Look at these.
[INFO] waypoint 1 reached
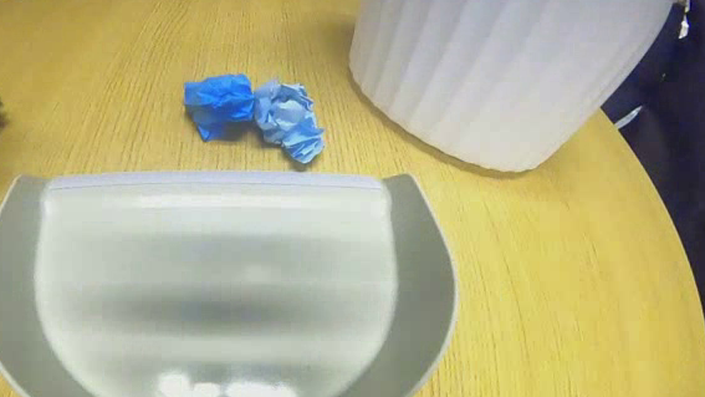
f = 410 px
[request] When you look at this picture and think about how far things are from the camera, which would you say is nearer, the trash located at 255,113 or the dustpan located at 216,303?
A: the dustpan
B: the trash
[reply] A
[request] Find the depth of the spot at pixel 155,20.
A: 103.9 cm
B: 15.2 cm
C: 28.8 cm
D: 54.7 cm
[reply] C
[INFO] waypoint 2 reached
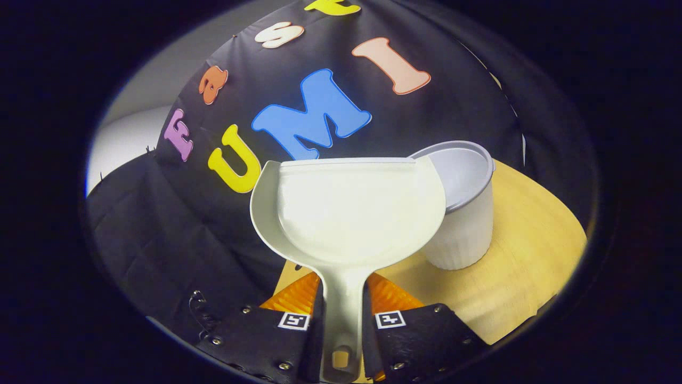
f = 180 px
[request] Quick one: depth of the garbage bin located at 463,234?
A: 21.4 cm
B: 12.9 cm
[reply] A
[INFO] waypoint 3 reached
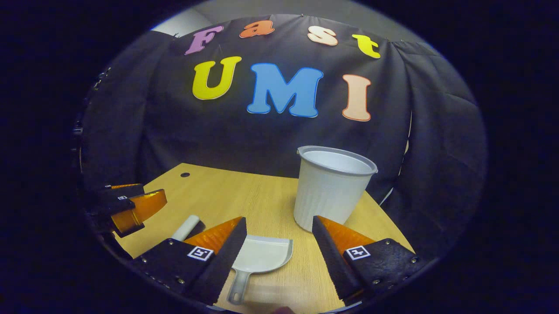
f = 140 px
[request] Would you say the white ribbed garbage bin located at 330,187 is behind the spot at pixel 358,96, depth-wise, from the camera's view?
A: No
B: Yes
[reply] A
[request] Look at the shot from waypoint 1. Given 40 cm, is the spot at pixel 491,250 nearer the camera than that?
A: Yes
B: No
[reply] A
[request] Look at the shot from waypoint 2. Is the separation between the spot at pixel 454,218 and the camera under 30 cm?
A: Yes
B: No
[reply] A
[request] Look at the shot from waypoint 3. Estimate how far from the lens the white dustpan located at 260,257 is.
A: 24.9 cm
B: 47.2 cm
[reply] A
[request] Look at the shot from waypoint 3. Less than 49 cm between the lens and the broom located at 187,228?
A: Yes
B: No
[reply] A
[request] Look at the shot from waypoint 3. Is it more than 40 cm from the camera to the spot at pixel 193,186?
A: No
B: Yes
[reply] B
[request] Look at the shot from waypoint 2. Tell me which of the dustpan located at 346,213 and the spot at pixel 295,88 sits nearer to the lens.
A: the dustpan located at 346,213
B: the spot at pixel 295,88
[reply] A
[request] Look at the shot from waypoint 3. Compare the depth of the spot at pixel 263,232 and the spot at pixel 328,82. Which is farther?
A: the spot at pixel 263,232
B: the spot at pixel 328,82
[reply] B
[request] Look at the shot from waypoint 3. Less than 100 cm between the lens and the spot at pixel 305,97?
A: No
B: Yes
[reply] B
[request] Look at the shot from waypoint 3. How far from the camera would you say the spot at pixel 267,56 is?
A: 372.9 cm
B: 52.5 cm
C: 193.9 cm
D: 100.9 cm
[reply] B
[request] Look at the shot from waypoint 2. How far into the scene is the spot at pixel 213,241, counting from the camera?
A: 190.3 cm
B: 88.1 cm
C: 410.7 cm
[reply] B
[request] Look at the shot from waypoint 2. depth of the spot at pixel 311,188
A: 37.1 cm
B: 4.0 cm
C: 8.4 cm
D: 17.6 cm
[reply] D
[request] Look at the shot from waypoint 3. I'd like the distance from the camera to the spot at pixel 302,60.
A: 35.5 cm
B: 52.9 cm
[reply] B
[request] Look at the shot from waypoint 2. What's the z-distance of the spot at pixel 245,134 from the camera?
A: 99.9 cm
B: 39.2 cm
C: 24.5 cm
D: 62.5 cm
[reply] D
